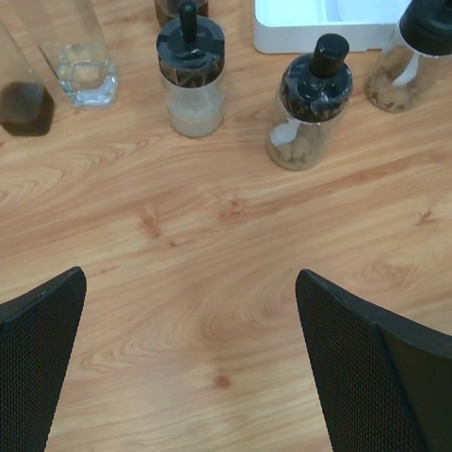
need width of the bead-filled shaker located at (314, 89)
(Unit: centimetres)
Approximately 6 cm.
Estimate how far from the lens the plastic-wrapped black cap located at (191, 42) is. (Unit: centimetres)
The camera is 32 cm from the plastic-wrapped black cap located at (191, 42).
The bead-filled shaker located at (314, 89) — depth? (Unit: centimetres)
Somewhere near 30 cm.
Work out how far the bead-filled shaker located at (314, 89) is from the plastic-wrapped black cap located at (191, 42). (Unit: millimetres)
Around 114 mm, point to point.
